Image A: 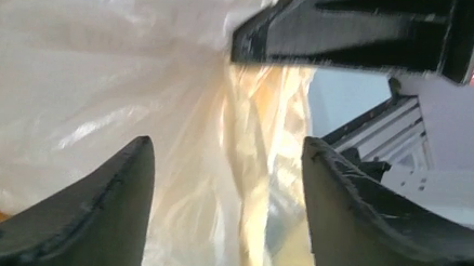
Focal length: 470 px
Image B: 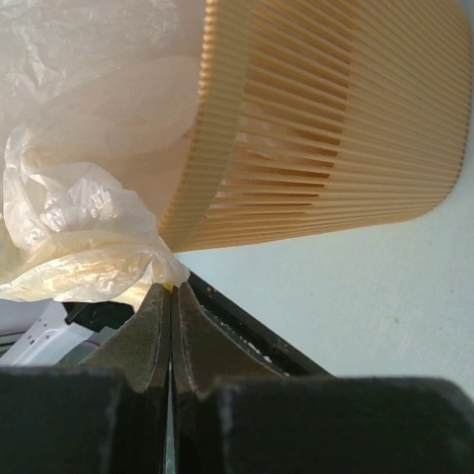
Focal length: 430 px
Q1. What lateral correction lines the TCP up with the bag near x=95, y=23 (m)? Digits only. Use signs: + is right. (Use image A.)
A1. -0.051

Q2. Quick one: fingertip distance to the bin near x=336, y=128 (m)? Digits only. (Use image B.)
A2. 0.119

